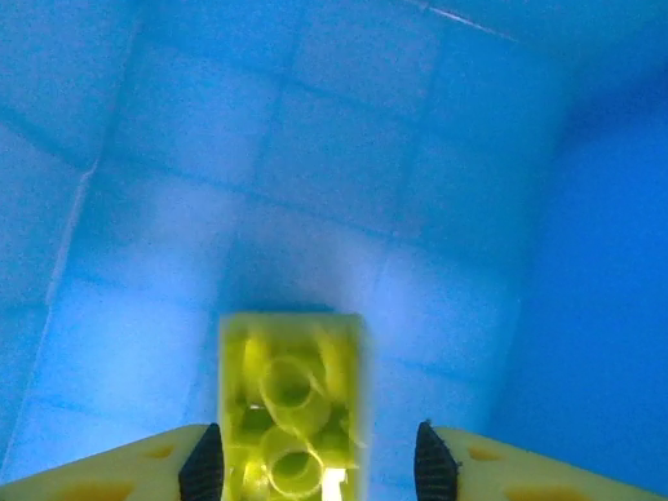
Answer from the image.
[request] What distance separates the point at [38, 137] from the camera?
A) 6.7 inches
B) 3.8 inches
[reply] B)
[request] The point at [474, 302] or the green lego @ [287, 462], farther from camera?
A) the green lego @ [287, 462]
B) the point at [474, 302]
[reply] B)
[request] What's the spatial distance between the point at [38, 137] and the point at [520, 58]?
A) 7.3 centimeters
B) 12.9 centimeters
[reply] B)
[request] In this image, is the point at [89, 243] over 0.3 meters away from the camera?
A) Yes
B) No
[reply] B)
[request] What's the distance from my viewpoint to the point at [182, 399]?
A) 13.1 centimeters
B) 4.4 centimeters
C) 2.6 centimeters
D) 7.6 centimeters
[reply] A)
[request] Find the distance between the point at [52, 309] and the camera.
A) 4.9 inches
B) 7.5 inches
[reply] A)
